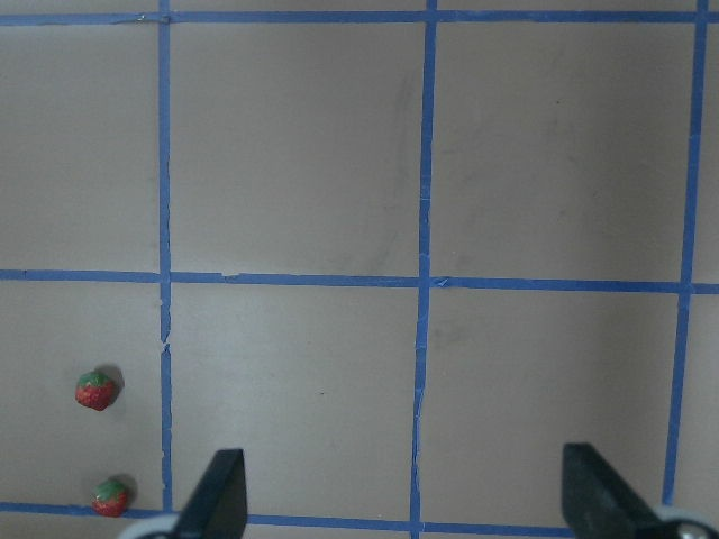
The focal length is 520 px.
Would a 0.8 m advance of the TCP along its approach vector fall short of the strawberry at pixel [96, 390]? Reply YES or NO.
NO
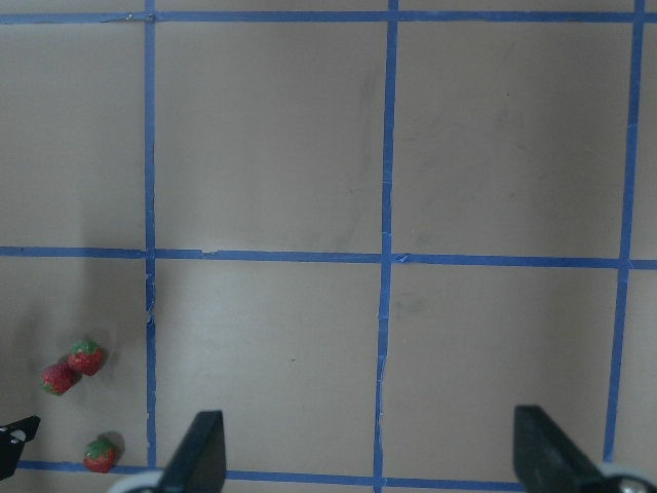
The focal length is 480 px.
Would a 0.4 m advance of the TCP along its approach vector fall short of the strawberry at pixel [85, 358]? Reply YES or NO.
NO
